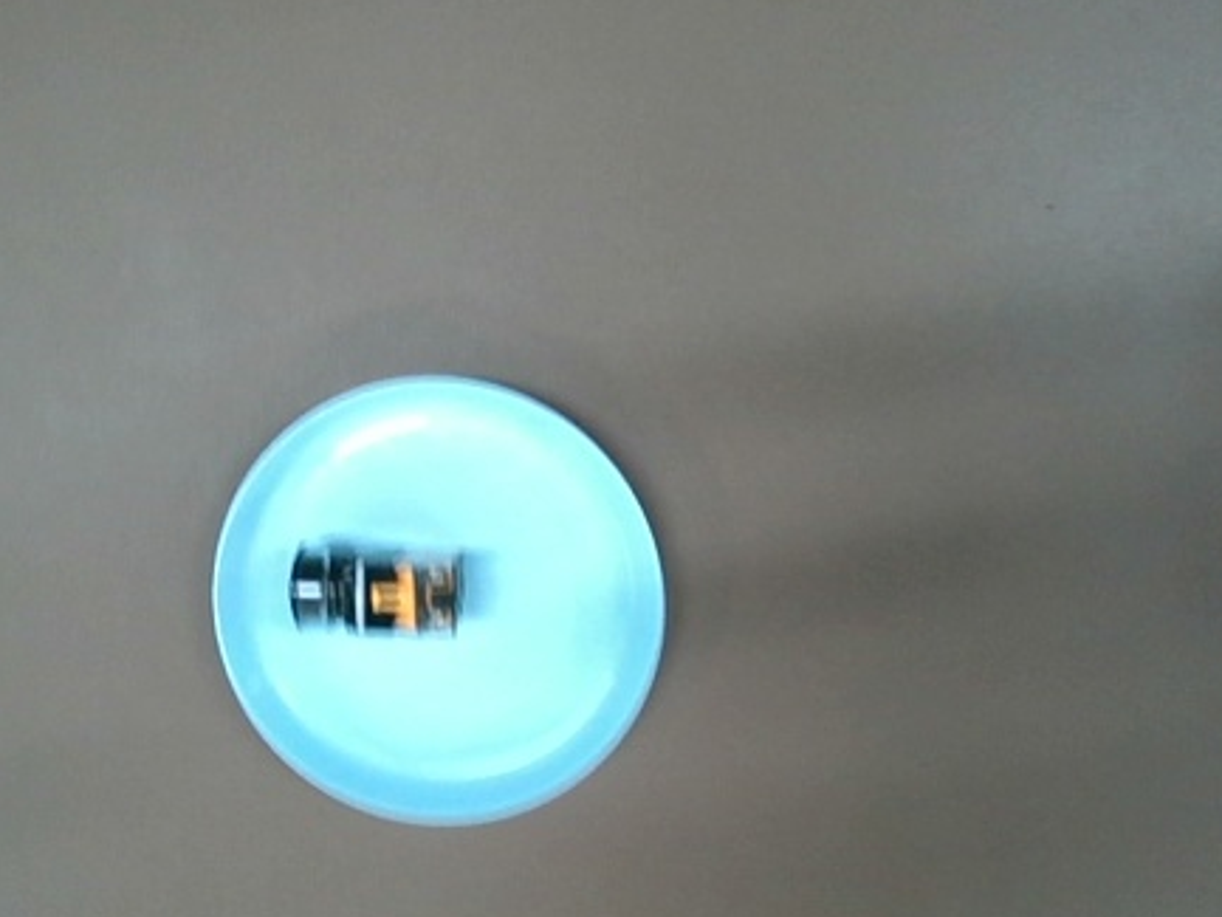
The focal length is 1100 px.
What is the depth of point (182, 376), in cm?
44.9
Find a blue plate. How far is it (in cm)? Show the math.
Position in the image: (469, 726)
Opposite edges: (215, 599), (661, 599)
Size in pixels = 661 - 215 = 446 px
True size ≈ 18.3 cm
Distance from the camera = focal length * true size / size in pixels = 1100 * 18.3 / 446 = 45.1 cm
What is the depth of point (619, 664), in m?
0.46
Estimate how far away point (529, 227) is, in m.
0.43
